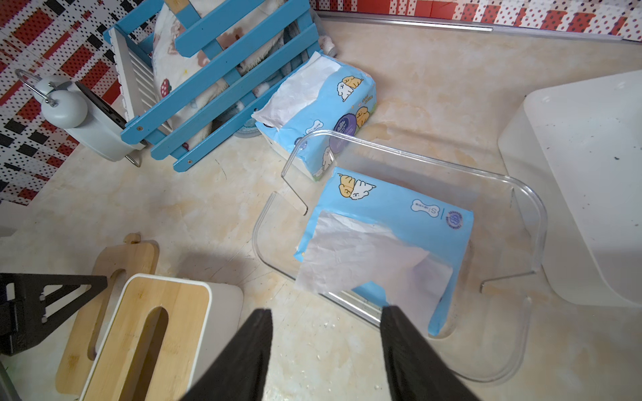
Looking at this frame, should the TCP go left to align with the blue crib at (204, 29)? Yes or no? yes
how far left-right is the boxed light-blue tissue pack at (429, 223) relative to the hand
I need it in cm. It's 8.9 cm to the right.
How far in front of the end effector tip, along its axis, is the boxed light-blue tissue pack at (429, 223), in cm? Approx. 10.2 cm.
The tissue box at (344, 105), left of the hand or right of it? Should be right.
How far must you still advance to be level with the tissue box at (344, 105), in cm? Approximately 23.1 cm.
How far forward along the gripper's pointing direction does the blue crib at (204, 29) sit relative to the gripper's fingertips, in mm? 251 mm or so.
